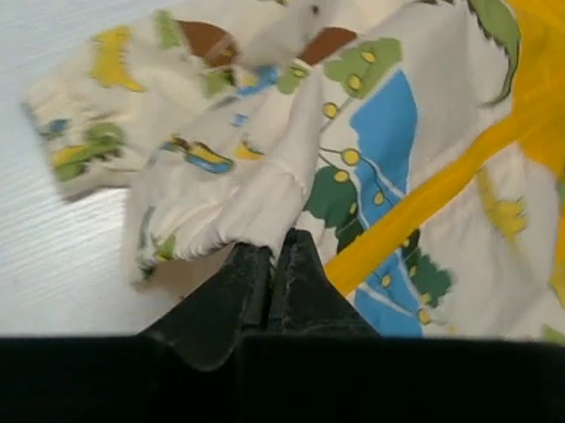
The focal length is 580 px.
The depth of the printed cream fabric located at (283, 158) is 150 mm.
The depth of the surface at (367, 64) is 205 mm.
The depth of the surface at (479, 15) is 257 mm.
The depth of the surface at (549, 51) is 290 mm.
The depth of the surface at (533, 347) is 35 mm.
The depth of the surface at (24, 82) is 366 mm.
